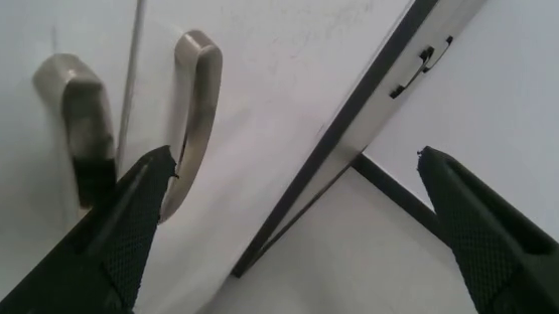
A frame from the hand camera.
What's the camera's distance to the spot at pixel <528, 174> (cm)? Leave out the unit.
103.8
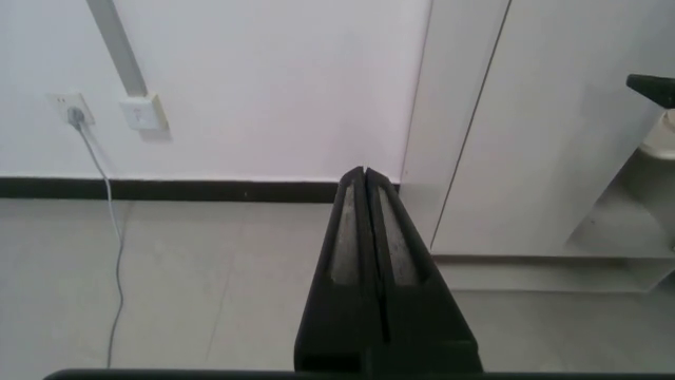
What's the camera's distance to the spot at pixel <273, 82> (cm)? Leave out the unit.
64.5
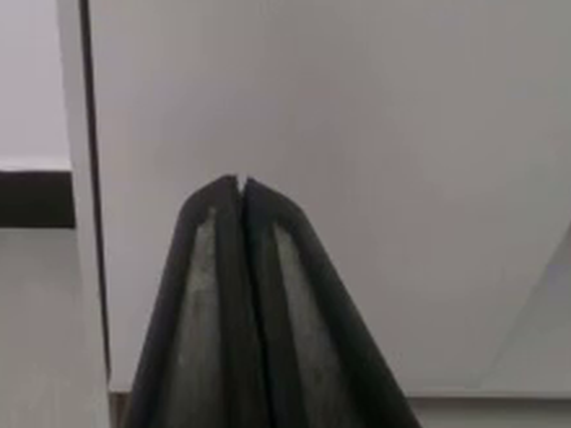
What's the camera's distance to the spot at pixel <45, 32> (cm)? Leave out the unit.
58.9
